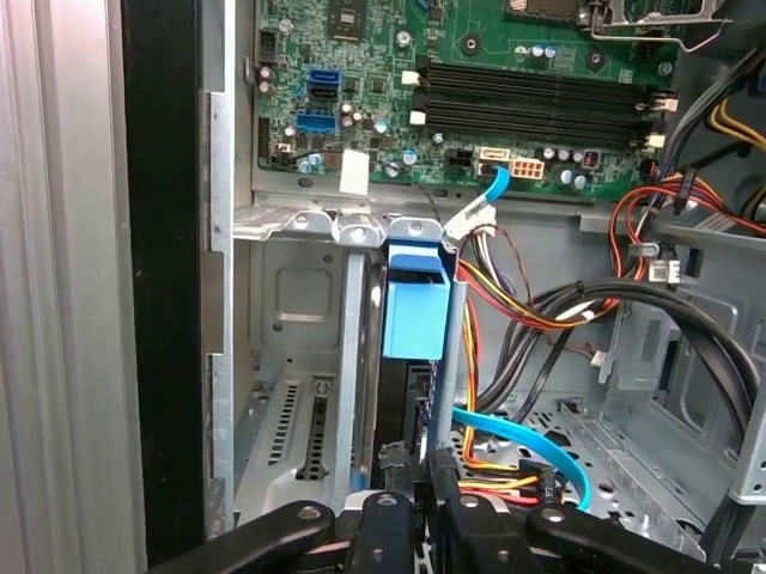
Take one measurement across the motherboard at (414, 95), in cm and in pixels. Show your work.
True span: about 24.0 cm
Edge pixels: (257, 93), (677, 101)
Span in pixels = sqrt((677 - 257)^2 + (101 - 93)^2) = 420 px
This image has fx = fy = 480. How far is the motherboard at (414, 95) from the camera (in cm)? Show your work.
Depth = focal length * true span / span in pixels = 480 * 24.0 / 420 = 27.4 cm
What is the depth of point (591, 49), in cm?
27.6
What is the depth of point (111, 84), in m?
0.279
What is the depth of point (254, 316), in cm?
31.5
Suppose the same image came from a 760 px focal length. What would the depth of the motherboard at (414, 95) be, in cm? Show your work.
Depth = focal length * true span / span in pixels = 760 * 24.0 / 420 = 43.4 cm
